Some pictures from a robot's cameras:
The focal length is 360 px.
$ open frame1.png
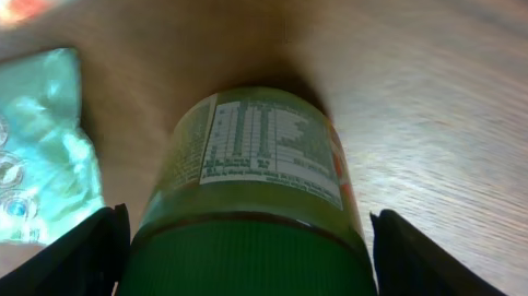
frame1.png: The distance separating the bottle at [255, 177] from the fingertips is 2 cm.
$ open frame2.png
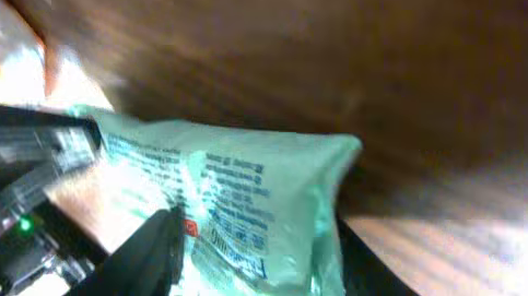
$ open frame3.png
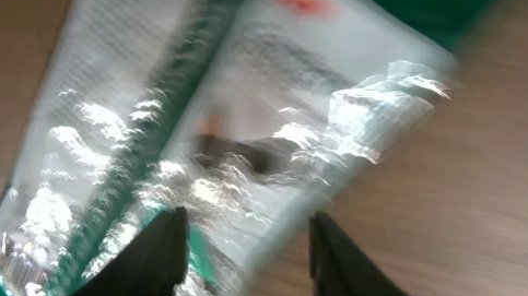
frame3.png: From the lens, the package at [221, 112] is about 15 cm away.
